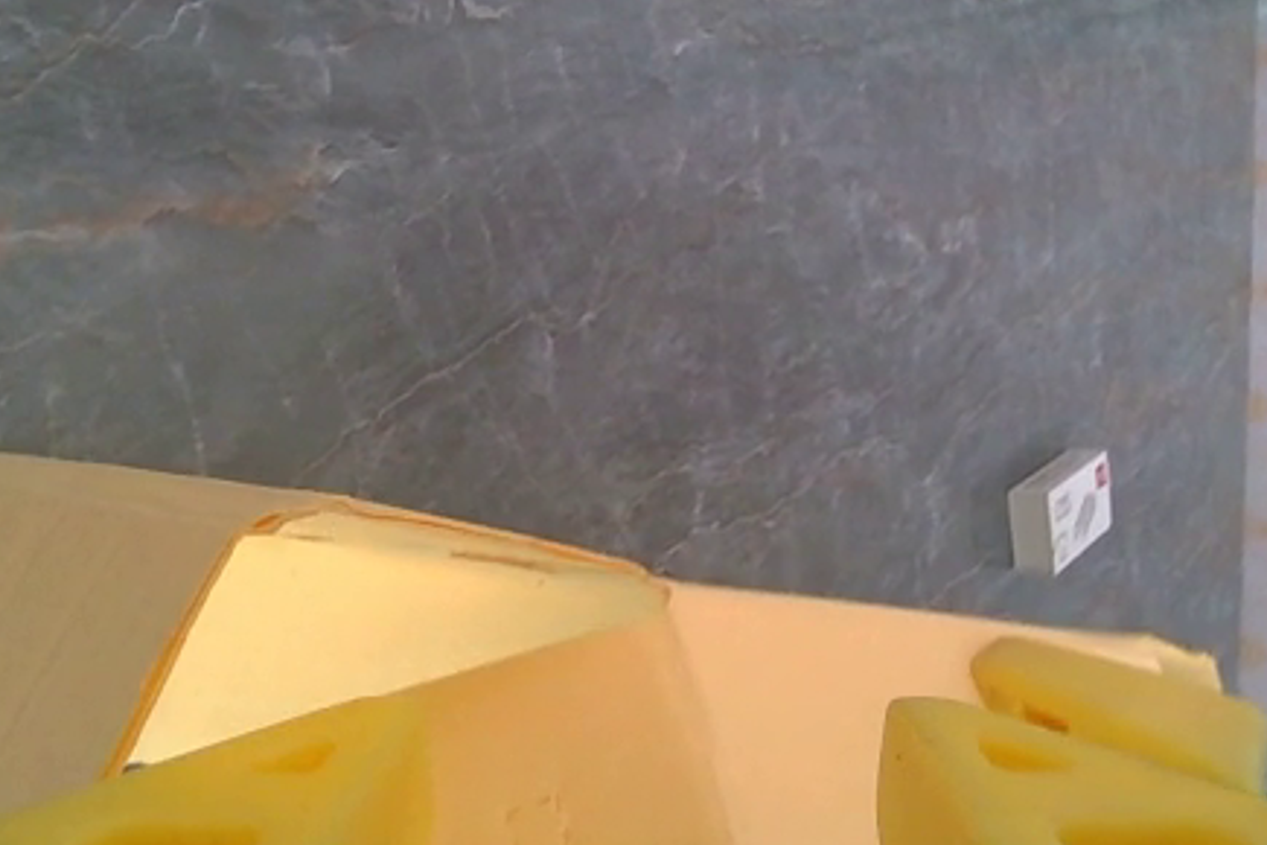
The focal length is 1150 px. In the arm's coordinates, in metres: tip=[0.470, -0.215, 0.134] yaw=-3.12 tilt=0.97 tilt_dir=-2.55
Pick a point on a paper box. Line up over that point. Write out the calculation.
Paper box: at (595, 820)
Spot straight below the gripper: (504, 707)
Gap right in the image ≈ 0.005 m
Gap up in the image ≈ -0.010 m
Image right, in the arm's axes = (cos(yaw), sin(yaw)) = (cos(-3.12), sin(-3.12)) = (-1.000, -0.022)
Image up, in the arm's axes = (-sin(yaw), cos(yaw)) = (0.022, -1.000)
Move = gap right × image right + gap up × image up = 0.005 × (-1.000, -0.022) + (-0.010) × (0.022, -1.000) = (-0.005, 0.010) m
Goal = tip + move = (0.470, -0.215) + (-0.005, 0.010) = (0.465, -0.205) m
Length of the move = √((-0.005)² + 0.010²) = 0.011 m
Already lined up (within 0.02 m)? 0.011 < 0.02, so yes
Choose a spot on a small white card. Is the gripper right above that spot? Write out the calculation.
Small white card: at (1067, 505)
Spot straight below the gripper: (504, 707)
Gap right in the image ≈ 0.338 m
Gap up in the image ≈ -0.028 m (measured parallel to the ground, though from here the point appears above the landing spot)
Image right, in the arm's axes = (cos(yaw), sin(yaw)) = (cos(-3.12), sin(-3.12)) = (-1.000, -0.022)
Image up, in the arm's axes = (-sin(yaw), cos(yaw)) = (0.022, -1.000)
Move = gap right × image right + gap up × image up = 0.338 × (-1.000, -0.022) + (-0.028) × (0.022, -1.000) = (-0.339, 0.021) m
Goal = tip + move = (0.470, -0.215) + (-0.339, 0.021) = (0.131, -0.194) m
Length of the move = √((-0.339)² + 0.021²) = 0.340 m
Lined up (within 0.02 m)? 0.340 ≥ 0.02, so no
